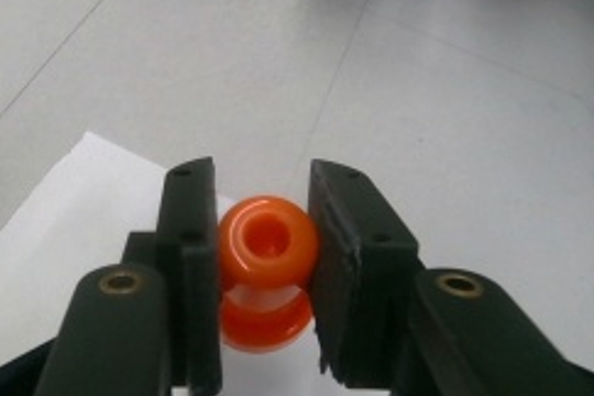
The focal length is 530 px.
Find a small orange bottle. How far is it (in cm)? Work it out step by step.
Location: (265, 228)
Edge pixels: (267, 196), (267, 350)
Apparent size = 350 - 196 = 154 px
Physical size: about 3.0 cm
Depth = focal length * physical size / apparent size = 530 * 3.0 / 154 = 10.3 cm
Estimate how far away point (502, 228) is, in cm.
17.1
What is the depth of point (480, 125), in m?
0.194
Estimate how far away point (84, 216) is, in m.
0.149
